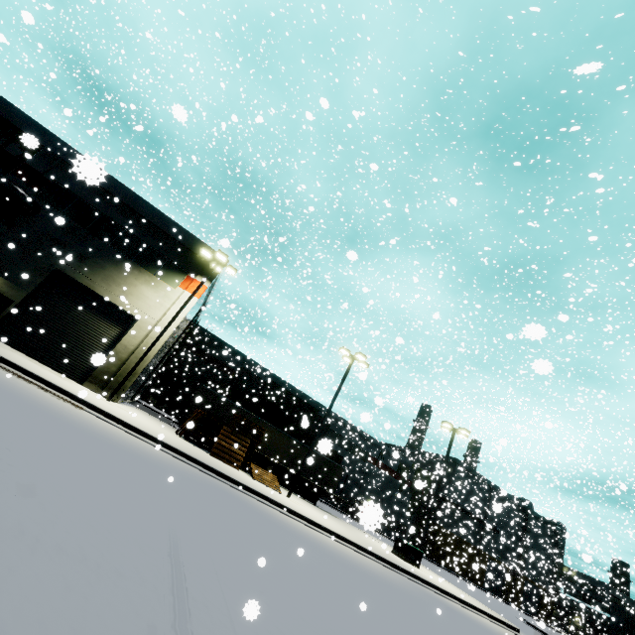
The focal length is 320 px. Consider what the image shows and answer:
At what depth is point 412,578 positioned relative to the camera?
51.4ft

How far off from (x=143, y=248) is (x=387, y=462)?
45258 millimetres

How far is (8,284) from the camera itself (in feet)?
54.8

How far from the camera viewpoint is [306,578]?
6656mm

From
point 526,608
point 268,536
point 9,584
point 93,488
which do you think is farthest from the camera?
point 526,608

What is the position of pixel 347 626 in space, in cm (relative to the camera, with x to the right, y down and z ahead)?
(51, 523, 537)

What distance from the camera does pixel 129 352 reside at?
18.4 meters

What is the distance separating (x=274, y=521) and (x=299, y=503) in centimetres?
908

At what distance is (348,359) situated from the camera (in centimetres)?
2336

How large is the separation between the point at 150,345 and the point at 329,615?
50.8 feet

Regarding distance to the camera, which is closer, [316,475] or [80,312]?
[80,312]

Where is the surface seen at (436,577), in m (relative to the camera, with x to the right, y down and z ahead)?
(7.94, 17.43, 21.25)

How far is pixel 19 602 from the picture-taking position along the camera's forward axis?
233 centimetres

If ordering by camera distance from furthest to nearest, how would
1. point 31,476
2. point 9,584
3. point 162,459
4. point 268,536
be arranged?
point 162,459, point 268,536, point 31,476, point 9,584

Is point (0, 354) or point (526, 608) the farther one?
point (526, 608)

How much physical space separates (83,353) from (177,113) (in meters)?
19.6

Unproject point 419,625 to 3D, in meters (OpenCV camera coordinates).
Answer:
(2.59, 7.83, 8.07)

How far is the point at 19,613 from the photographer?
2242mm

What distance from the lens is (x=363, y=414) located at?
479cm

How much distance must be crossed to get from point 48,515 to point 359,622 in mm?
5608

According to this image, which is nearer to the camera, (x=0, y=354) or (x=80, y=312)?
(x=0, y=354)

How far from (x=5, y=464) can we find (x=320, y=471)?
27416 mm

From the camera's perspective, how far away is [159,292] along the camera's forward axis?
1980cm
